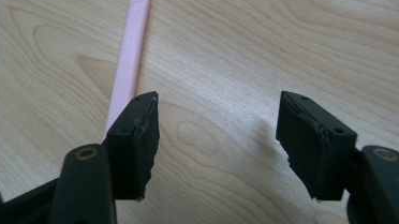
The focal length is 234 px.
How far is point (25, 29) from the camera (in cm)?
15.8
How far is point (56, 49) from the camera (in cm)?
15.1
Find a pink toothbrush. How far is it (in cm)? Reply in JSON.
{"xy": [129, 58], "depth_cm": 13.9}
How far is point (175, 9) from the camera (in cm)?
15.4
